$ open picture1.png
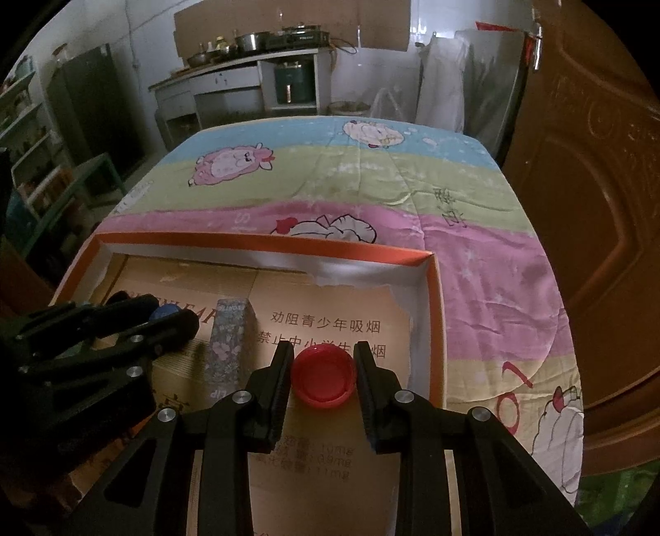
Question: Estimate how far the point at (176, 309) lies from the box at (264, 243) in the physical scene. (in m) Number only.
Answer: 0.072

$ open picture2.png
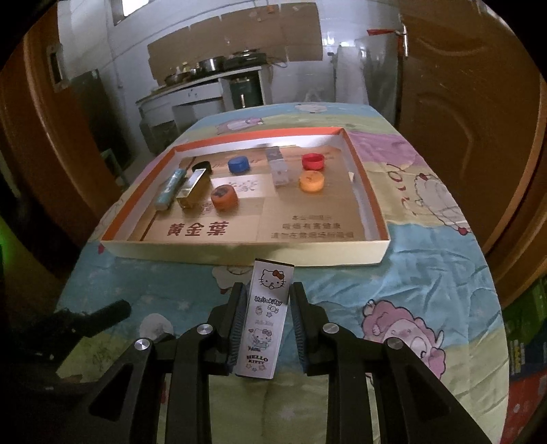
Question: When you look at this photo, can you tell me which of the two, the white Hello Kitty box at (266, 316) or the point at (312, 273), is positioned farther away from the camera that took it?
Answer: point at (312, 273)

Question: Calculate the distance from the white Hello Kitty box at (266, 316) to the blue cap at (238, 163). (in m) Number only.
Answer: 0.225

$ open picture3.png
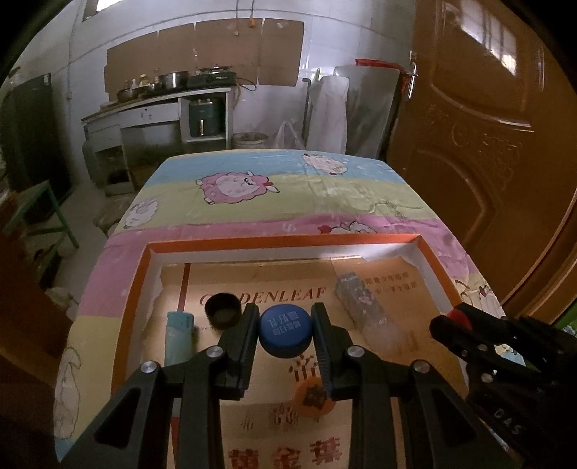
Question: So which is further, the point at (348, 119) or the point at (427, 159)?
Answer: point at (348, 119)

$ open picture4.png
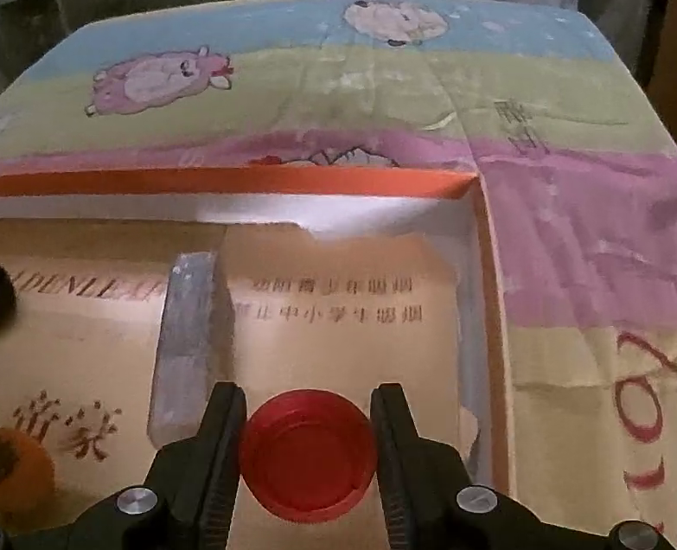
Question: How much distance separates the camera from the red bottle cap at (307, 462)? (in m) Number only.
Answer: 0.114

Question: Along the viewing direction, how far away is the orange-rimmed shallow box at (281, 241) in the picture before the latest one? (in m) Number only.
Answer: 0.209

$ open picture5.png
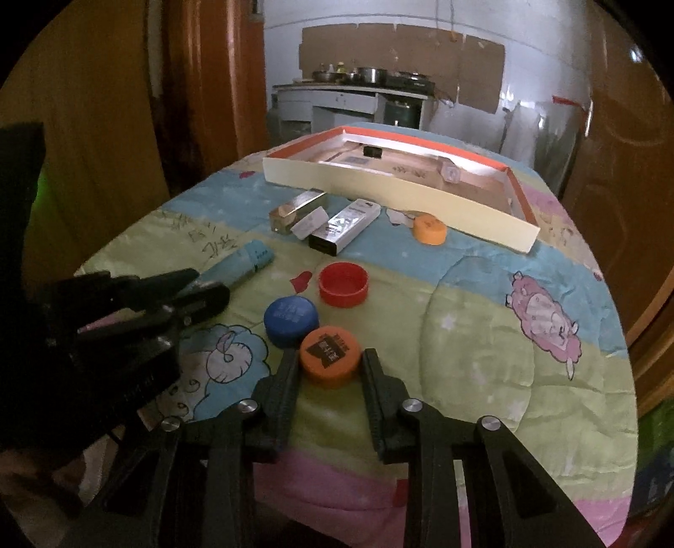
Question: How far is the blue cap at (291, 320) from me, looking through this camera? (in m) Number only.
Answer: 0.132

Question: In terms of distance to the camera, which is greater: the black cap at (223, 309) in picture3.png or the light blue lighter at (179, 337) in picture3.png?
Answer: black cap

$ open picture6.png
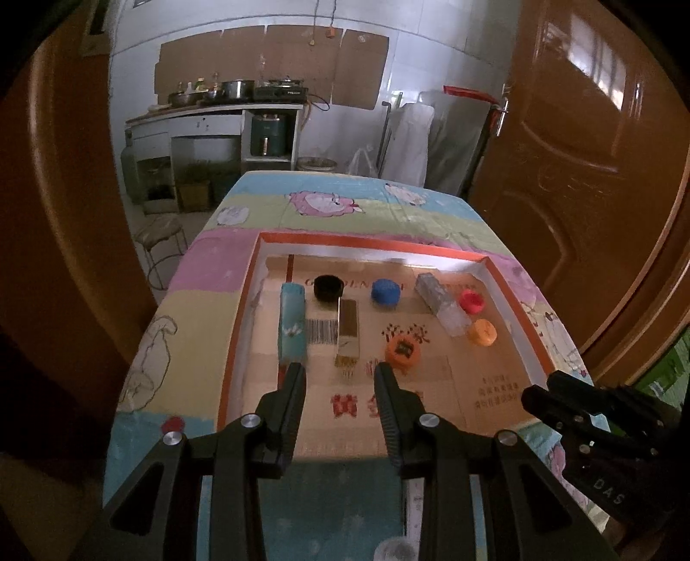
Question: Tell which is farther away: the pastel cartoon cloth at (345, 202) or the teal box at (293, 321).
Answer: pastel cartoon cloth

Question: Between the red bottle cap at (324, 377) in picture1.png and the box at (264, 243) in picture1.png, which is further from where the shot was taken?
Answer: box

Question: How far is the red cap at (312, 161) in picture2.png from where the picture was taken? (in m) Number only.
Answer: 0.254

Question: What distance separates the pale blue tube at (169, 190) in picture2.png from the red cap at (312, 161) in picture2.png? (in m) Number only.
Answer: 0.196

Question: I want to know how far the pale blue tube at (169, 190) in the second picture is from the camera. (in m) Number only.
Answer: 0.265

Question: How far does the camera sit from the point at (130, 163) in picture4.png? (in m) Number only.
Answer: 0.290

